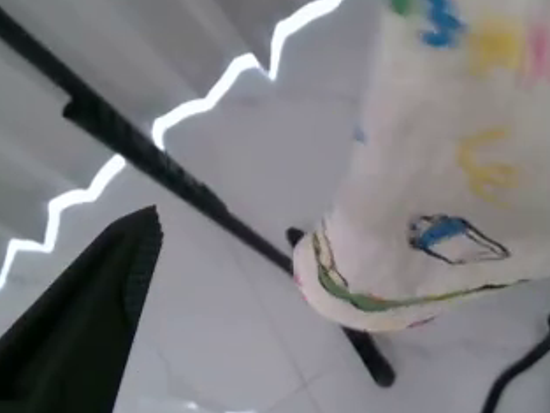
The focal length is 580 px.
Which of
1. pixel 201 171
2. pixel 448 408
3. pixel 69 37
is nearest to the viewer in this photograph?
pixel 448 408

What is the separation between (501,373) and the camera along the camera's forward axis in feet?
3.343

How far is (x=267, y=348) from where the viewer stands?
1226 millimetres

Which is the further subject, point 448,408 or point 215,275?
point 215,275

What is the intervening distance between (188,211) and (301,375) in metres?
0.493

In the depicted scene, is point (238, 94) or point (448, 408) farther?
point (238, 94)

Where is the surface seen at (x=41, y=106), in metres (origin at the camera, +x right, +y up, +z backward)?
(-0.499, 0.214, -1.302)

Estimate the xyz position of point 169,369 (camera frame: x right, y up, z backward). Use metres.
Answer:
(-0.233, -0.366, -1.294)

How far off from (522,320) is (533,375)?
0.103m

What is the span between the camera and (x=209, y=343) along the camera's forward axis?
4.202ft

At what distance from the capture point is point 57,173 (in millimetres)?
1466

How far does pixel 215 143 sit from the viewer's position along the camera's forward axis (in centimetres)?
147.2

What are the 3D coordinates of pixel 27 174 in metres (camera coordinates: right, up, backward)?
(-0.582, 0.073, -1.428)

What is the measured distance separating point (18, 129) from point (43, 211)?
0.265 metres

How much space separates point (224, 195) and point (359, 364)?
528 mm

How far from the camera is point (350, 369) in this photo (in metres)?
1.138

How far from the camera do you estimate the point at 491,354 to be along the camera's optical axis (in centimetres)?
104.1

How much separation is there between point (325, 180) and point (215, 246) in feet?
0.993

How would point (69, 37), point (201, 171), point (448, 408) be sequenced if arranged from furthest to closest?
point (201, 171), point (69, 37), point (448, 408)

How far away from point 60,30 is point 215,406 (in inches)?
32.71

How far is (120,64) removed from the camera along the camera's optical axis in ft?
4.399

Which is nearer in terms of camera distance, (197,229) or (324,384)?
(324,384)

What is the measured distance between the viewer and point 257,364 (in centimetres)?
122.2
